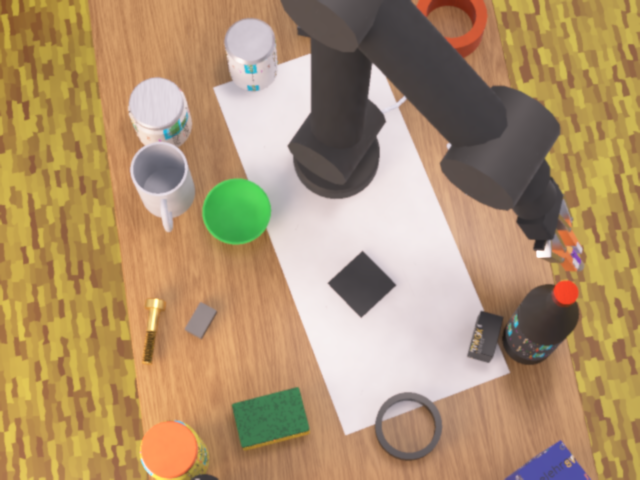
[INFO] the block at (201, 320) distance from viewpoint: 1.83 m
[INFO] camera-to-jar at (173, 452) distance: 1.65 m
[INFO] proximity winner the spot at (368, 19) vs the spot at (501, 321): The spot at (368, 19)
